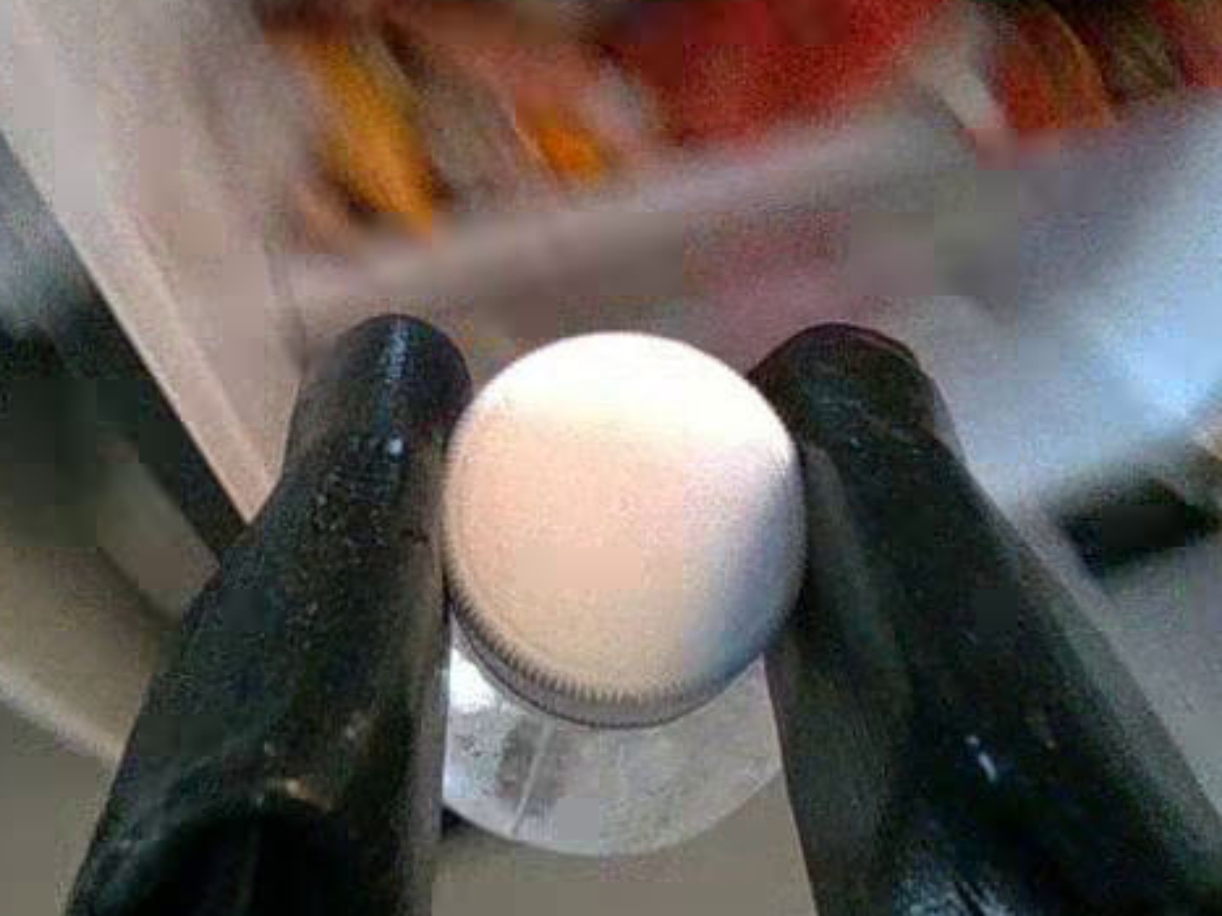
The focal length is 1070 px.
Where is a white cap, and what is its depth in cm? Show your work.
Position in the image: (624, 475)
Edges: (622, 333), (622, 723)
Size in pixels = 723 − 333 = 390 px
Actual size ≈ 2.9 cm
Depth = focal length × actual size ÷ size in pixels = 1070 × 2.9 ÷ 390 = 8.0 cm
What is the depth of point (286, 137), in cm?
46.6
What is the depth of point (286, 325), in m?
0.466
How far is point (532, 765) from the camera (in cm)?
9.7
